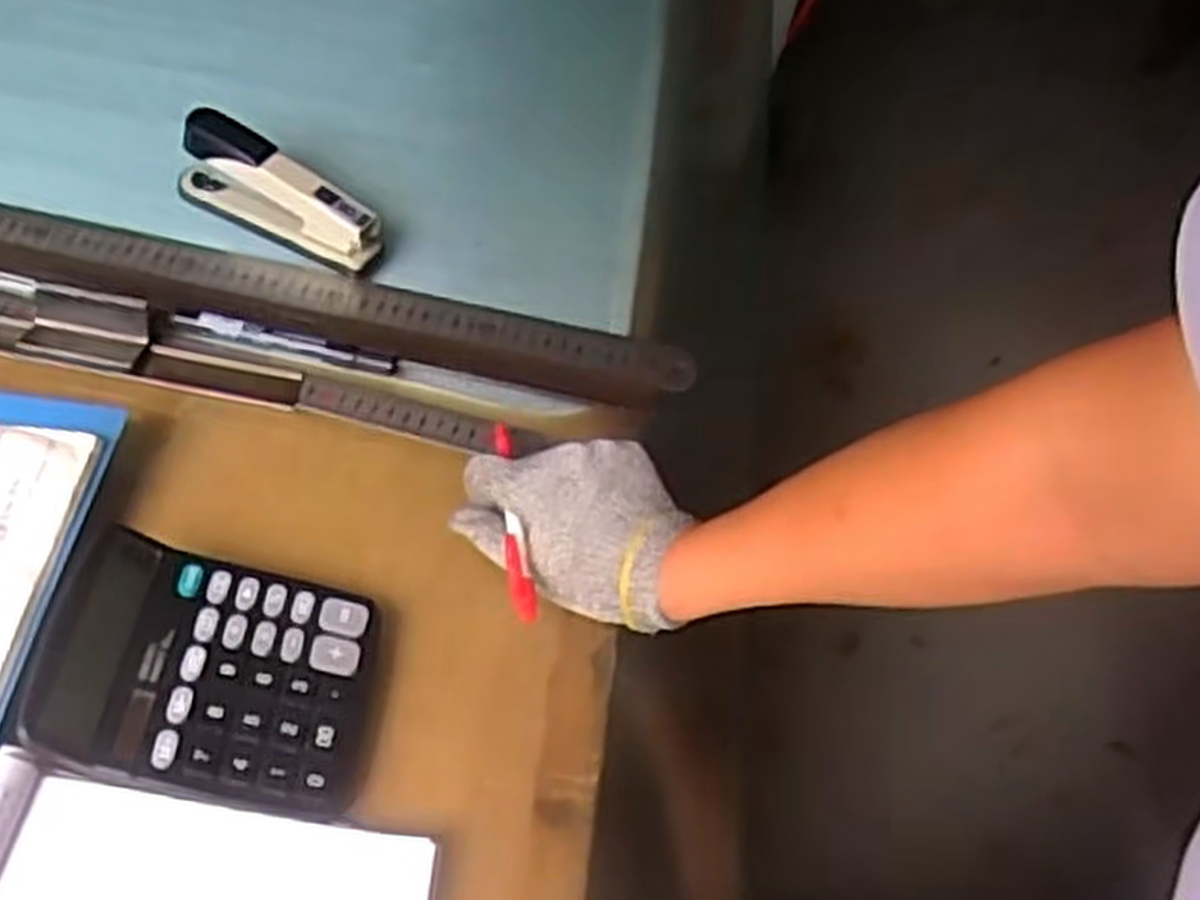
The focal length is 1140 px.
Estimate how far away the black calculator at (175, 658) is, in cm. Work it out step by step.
Opposite edges: (42, 633), (368, 728)
Actual size ≈ 15.6 cm
Size in pixels = sqrt((368 - 42)^2 + (728 - 633)^2) = 340 px
Depth = focal length * actual size / size in pixels = 1140 * 15.6 / 340 = 52.3 cm
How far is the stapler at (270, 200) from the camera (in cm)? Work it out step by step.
Opposite edges: (182, 144), (384, 246)
Actual size ≈ 14.4 cm
Size in pixels = sqrt((384 - 182)^2 + (246 - 144)^2) = 226 px
Depth = focal length * actual size / size in pixels = 1140 * 14.4 / 226 = 72.6 cm
